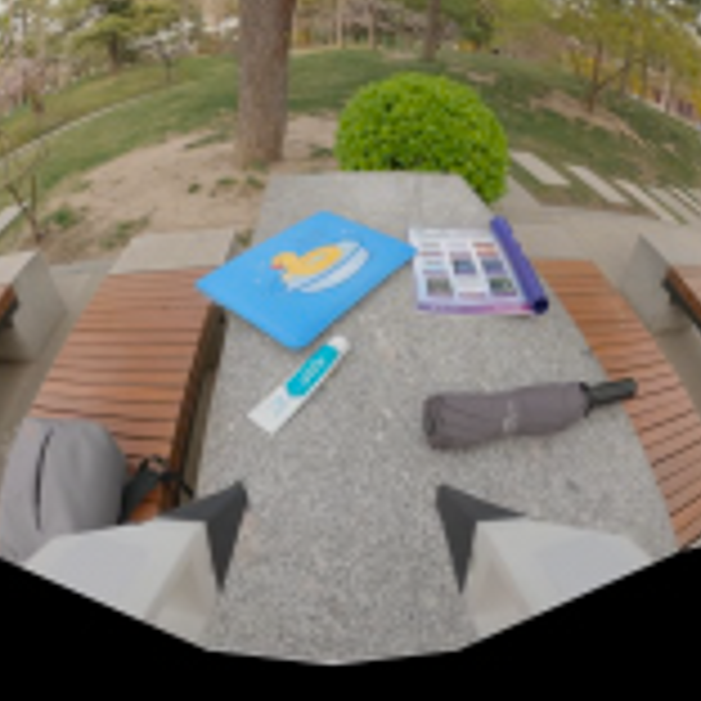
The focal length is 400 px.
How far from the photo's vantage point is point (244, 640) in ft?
0.941

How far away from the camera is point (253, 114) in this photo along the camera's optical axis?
8.335 ft

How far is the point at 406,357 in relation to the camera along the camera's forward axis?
0.561m

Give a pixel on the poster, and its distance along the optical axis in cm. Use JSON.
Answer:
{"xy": [519, 262], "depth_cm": 68.2}

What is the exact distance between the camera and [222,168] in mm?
2992

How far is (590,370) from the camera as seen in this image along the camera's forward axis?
53.6cm

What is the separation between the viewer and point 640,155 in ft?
11.119

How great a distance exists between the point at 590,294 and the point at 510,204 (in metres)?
1.837

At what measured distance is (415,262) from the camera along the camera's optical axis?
2.390 ft

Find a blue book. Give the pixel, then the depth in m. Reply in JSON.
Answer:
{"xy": [307, 276], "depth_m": 0.651}

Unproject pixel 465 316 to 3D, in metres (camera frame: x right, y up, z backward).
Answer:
(0.189, 0.053, -0.626)

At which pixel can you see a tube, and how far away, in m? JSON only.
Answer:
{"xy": [298, 384], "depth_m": 0.511}

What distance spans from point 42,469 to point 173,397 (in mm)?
403

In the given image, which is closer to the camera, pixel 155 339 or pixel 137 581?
pixel 137 581

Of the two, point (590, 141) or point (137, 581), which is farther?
point (590, 141)

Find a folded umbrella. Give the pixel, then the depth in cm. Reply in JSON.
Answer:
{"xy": [523, 411], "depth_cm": 43.9}

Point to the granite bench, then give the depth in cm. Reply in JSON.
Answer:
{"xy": [393, 550], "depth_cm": 36.4}

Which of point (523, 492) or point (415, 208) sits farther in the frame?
point (415, 208)

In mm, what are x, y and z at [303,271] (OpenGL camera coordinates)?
(-81, 134, -660)

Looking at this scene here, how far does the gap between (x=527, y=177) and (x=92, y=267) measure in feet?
12.128

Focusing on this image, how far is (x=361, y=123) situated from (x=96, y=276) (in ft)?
5.975

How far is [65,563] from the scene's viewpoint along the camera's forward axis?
64 millimetres
